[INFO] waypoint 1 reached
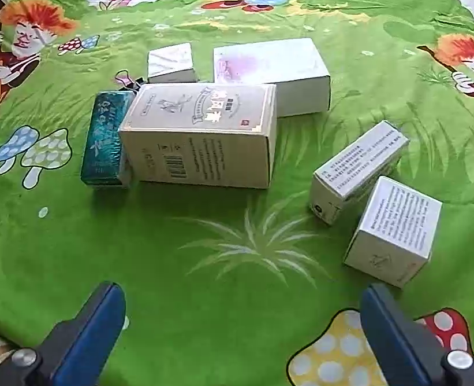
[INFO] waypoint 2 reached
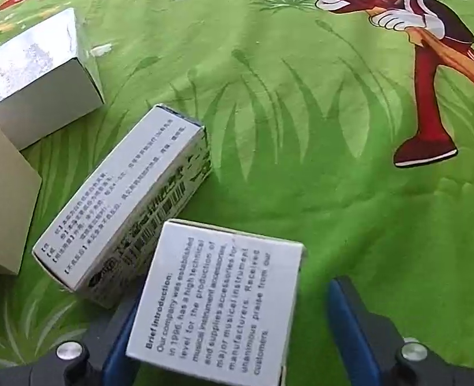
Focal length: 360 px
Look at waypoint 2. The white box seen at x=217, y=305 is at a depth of 0.090m.
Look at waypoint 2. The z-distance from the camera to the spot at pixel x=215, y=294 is 0.091m.
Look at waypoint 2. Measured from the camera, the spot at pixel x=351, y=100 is 0.167m away.
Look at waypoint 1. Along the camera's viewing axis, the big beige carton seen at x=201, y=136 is 0.210m out.
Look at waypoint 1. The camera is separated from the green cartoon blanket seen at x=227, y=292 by 0.202m.
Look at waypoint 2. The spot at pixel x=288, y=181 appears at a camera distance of 0.149m.
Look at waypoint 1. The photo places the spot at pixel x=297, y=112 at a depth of 0.274m.
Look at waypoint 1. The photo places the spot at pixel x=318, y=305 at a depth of 0.191m.
